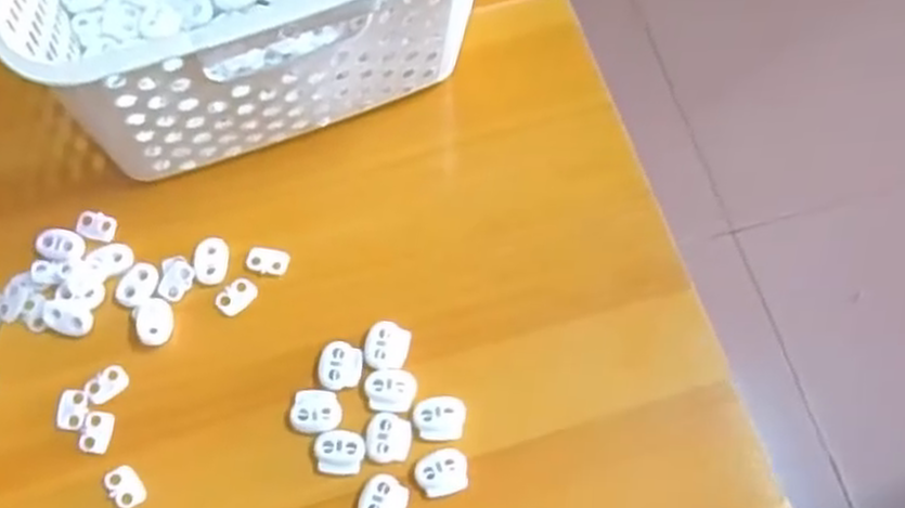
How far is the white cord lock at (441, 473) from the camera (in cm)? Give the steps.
Edges: (413, 473), (468, 473)
Actual size ≈ 2.4 cm
Apparent size = 468 - 413 = 55 px
Focal length ≈ 860 px
Distance from the camera = focal length · actual size / apparent size = 860 · 2.4 / 55 = 37.5 cm
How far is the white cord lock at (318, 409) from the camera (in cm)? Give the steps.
Edges: (287, 414), (342, 414)
Actual size ≈ 2.5 cm
Apparent size = 342 - 287 = 55 px
Distance from the camera = focal length · actual size / apparent size = 860 · 2.5 / 55 = 39.1 cm
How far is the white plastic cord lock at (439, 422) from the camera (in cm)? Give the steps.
Edges: (411, 418), (466, 418)
Actual size ≈ 2.5 cm
Apparent size = 466 - 411 = 55 px
Distance from the camera = focal length · actual size / apparent size = 860 · 2.5 / 55 = 39.1 cm
